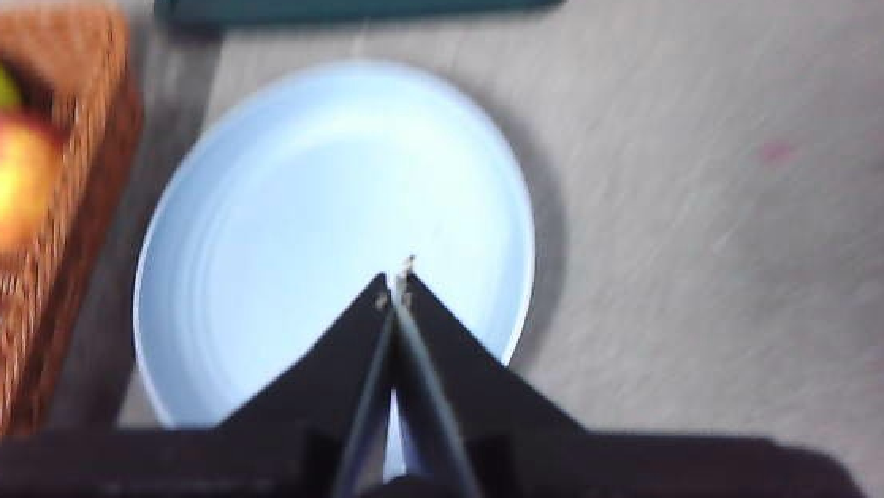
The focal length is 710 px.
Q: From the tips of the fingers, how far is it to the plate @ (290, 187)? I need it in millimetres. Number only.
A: 266
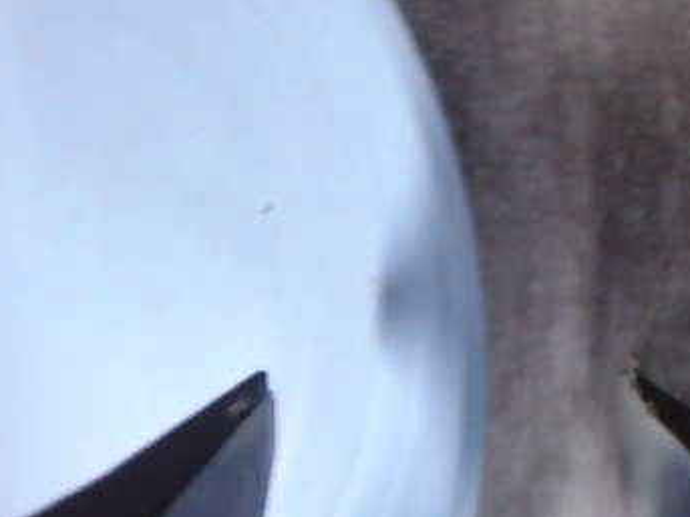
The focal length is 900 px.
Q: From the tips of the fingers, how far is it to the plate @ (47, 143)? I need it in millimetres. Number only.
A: 104
